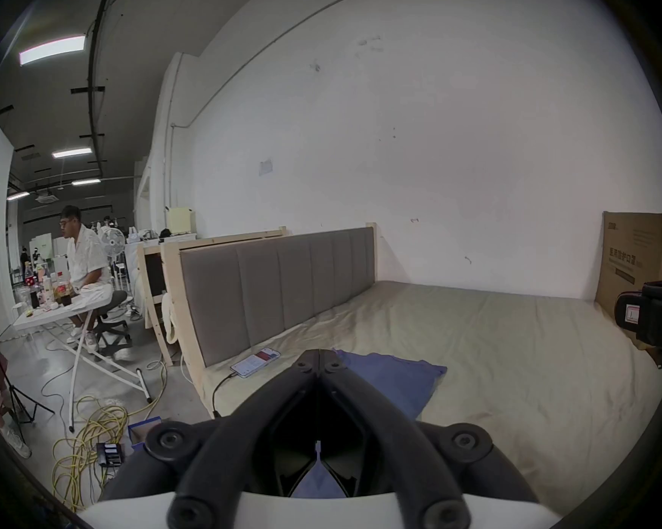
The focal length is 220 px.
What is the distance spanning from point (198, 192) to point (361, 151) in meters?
3.125

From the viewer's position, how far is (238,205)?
2.334 m

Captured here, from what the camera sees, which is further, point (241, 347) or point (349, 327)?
point (349, 327)

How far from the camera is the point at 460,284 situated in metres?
1.117

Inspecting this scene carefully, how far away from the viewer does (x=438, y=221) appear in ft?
3.739

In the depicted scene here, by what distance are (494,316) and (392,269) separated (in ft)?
2.419

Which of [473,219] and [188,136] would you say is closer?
[473,219]

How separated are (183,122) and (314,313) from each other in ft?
15.295

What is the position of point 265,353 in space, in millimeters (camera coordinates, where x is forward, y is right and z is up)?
(621, -204, -285)

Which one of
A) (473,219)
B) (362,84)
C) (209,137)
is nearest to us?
(473,219)

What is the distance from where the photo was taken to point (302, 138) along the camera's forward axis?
1.594 meters

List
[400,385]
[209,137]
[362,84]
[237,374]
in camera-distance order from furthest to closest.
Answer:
[209,137], [362,84], [237,374], [400,385]

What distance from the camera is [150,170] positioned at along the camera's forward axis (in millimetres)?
3039

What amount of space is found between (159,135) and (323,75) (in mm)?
3734

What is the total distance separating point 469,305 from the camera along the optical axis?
0.865 m

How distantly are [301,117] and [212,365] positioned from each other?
1.887 m

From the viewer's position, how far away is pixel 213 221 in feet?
9.283

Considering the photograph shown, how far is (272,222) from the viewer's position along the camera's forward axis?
2.007 m

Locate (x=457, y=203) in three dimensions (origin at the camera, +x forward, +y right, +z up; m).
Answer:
(1.050, 0.714, 0.337)

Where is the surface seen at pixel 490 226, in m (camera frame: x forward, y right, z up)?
(0.959, 0.877, 0.197)

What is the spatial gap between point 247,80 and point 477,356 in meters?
3.280

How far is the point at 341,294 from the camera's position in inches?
41.72

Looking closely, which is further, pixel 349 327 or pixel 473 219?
pixel 473 219
